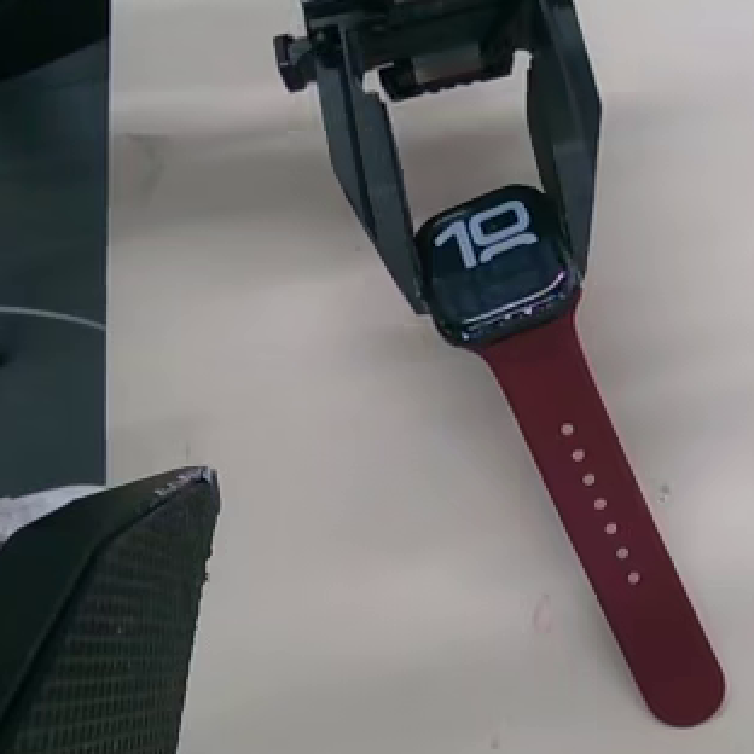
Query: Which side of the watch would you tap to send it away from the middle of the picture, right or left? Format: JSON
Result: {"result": "left"}
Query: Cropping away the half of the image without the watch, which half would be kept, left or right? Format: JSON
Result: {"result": "right"}
